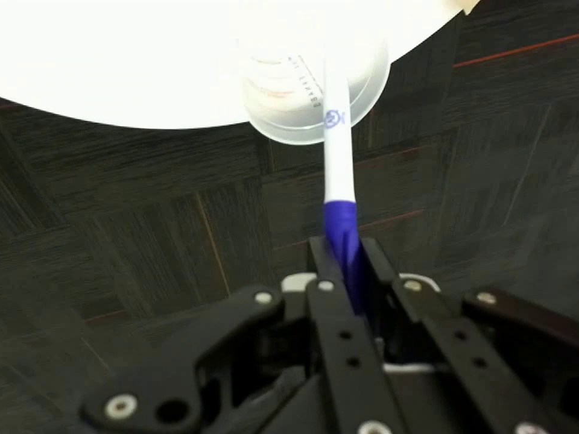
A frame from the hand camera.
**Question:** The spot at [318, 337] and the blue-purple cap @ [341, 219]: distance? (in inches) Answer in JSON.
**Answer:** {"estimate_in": 2.7}

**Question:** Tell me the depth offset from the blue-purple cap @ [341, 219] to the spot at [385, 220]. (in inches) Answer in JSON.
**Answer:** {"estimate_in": 62.4}

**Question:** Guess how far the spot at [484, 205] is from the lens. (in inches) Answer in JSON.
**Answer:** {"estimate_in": 72.9}

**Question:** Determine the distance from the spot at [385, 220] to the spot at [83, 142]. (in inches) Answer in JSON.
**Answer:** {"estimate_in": 43.8}

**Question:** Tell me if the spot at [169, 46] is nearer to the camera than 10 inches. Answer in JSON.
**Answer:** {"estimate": false}

